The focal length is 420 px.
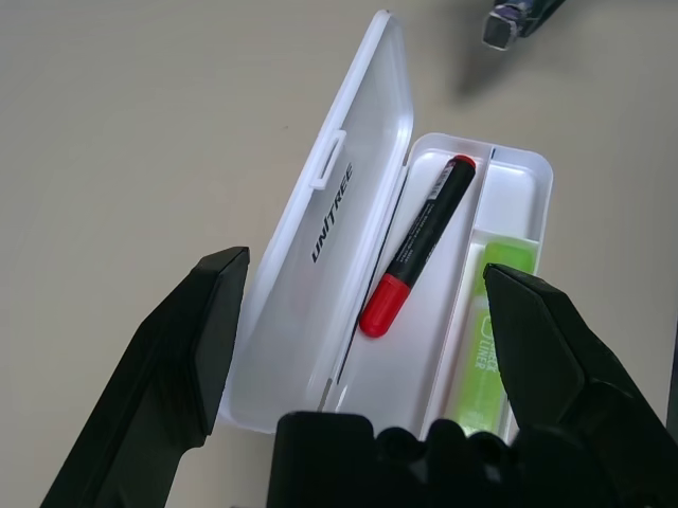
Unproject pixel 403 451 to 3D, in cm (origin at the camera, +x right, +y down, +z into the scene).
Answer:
(1.0, 3.0, 6.4)

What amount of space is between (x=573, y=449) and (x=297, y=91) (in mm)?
306

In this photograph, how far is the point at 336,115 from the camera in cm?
16.8

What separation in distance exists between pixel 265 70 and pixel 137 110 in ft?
0.346

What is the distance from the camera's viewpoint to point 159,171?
29.7 centimetres

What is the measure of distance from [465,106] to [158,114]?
0.230 metres

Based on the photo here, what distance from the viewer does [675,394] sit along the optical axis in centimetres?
20.0

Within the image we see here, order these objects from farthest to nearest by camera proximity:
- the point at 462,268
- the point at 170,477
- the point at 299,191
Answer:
the point at 462,268, the point at 299,191, the point at 170,477

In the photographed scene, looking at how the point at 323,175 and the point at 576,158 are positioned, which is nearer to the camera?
the point at 323,175

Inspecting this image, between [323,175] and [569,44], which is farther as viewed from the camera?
[569,44]

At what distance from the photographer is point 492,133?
0.918 ft

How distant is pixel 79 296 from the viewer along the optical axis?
261 mm

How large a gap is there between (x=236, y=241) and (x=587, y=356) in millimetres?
217

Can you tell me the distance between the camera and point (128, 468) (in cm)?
6.3

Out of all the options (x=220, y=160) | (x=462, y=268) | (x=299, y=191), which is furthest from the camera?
(x=220, y=160)

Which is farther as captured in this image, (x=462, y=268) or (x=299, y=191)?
(x=462, y=268)

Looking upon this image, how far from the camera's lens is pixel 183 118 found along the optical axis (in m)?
0.319

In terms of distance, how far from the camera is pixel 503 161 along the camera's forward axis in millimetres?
262

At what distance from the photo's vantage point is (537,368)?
0.308 feet

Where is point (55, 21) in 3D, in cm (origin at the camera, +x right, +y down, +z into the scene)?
(-26.5, -22.0, 39.5)

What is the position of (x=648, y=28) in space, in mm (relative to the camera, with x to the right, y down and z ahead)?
(221, -161, 297)

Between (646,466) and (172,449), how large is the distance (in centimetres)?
8.2

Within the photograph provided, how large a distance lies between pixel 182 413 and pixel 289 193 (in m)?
0.213
